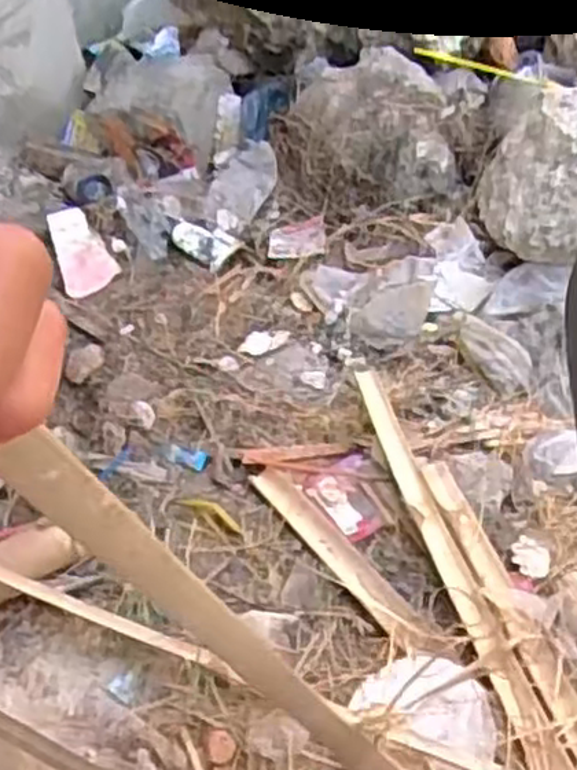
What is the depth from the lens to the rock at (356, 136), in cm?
122.3
